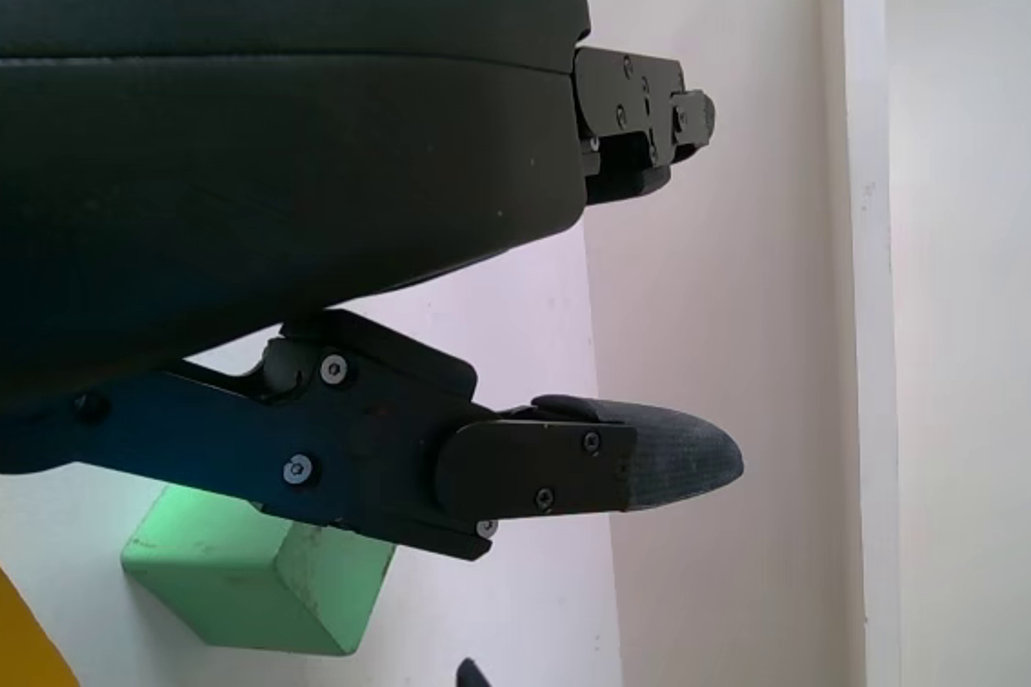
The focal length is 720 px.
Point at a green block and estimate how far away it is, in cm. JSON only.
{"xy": [251, 571], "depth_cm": 15.5}
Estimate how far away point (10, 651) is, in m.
0.10
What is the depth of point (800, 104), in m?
0.52
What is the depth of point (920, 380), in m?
0.58
